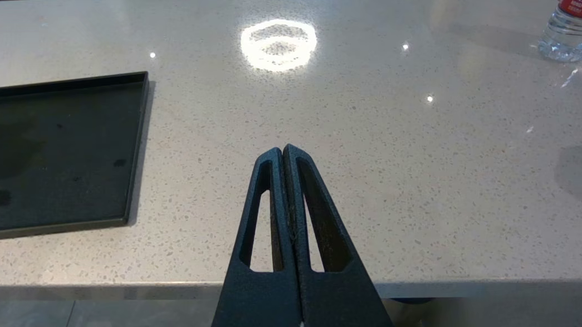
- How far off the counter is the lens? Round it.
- 30 centimeters.
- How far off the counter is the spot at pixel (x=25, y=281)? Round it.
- 0 centimeters.
